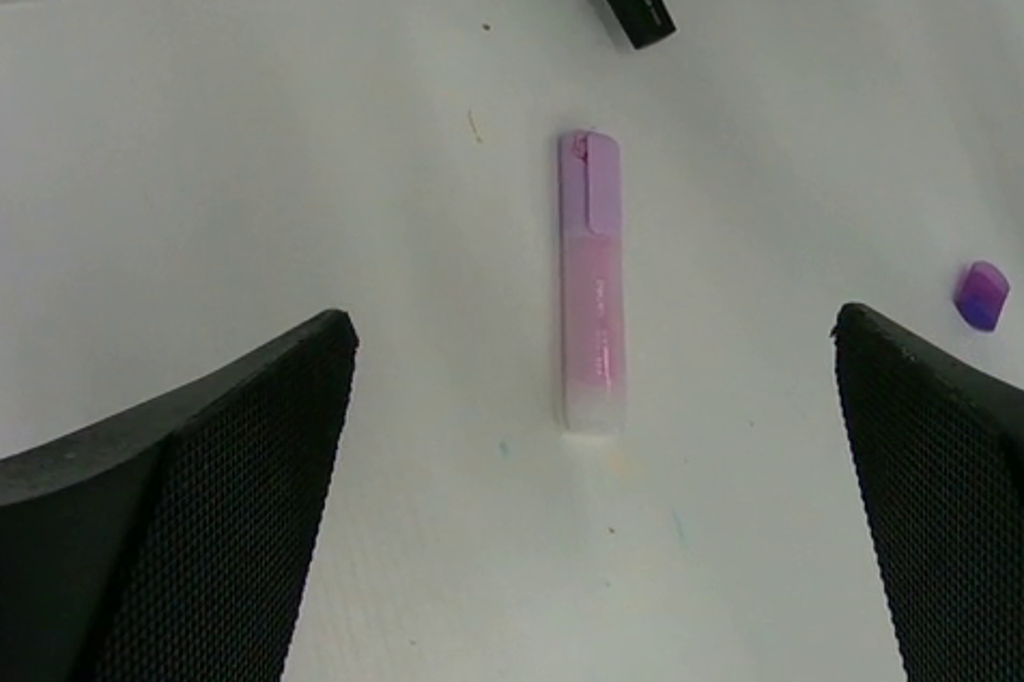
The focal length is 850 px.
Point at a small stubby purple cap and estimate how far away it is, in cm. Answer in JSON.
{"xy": [984, 291], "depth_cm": 45.2}
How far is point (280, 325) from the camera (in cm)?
26.1
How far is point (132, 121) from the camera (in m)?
0.254
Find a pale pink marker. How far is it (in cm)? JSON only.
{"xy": [592, 194], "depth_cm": 32.6}
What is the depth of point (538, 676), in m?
0.273
